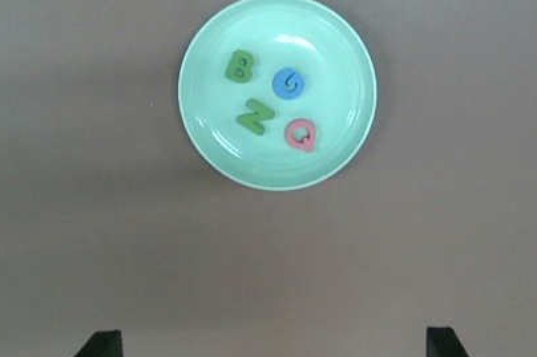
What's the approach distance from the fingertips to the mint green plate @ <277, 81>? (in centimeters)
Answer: About 37.5 cm.
